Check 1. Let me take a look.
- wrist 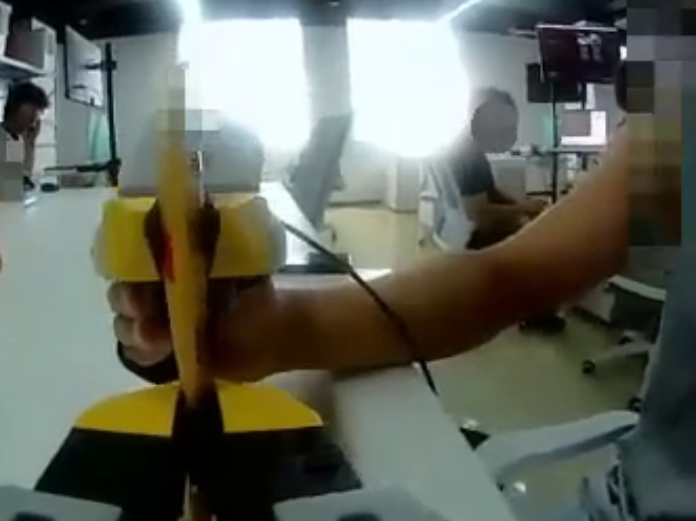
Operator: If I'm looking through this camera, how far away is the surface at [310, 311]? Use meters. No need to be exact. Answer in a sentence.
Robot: That's 0.3 metres.
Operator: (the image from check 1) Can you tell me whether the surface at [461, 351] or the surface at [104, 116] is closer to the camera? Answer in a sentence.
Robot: It looks like the surface at [461, 351] is nearer.
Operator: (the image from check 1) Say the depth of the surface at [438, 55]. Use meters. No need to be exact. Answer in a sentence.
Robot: The depth is 4.9 metres.
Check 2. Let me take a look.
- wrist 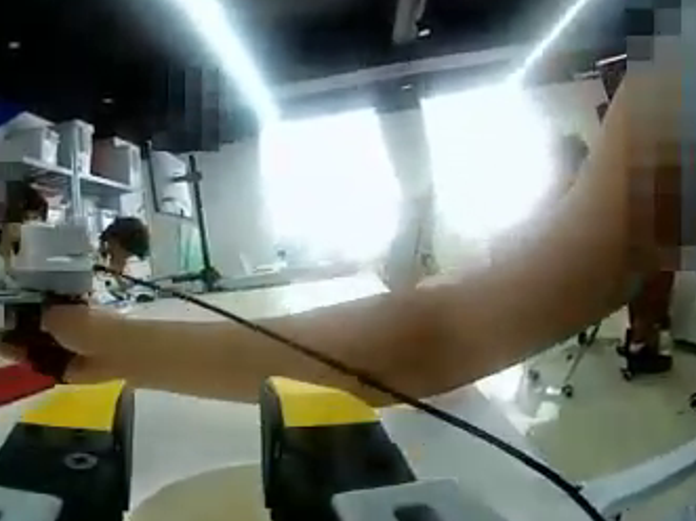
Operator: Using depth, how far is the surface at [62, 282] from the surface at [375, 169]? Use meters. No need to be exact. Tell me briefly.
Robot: 4.7 metres or so.
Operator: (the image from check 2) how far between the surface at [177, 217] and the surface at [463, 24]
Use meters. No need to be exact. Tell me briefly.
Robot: 3.6 metres
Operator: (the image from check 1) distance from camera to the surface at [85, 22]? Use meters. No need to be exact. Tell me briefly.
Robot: Depth: 4.0 metres.
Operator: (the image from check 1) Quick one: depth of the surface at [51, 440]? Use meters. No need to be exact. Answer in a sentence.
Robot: That's 0.2 metres.
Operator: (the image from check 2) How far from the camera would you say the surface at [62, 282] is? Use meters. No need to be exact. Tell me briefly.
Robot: Estimated at 0.3 metres.
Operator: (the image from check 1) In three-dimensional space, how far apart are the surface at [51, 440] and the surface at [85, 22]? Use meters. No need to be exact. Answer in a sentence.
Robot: I get 5.6 metres.
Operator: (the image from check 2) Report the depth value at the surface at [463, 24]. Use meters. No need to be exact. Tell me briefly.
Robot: 4.1 metres or so.
